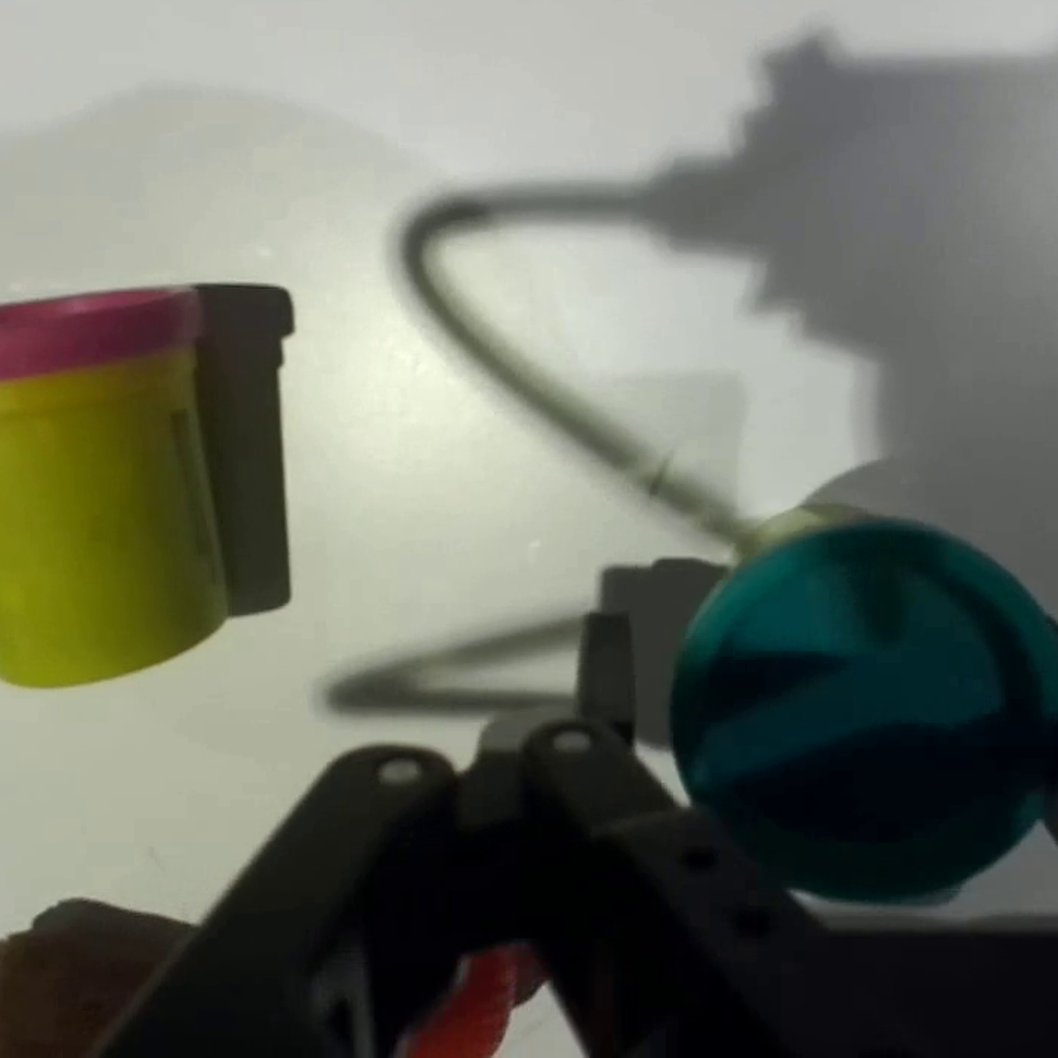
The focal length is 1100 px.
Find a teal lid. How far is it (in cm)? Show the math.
Pixel: (853, 626)
Endpoints: (734, 570), (1011, 848)
Size in pixels = √((1011 - 734)² + (848 - 570)²) = 392 px
True size ≈ 5.2 cm
Depth = focal length × true size / size in pixels = 1100 × 5.2 / 392 = 14.6 cm
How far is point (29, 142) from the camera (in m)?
0.186
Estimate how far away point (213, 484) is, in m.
0.197
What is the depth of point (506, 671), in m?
0.200
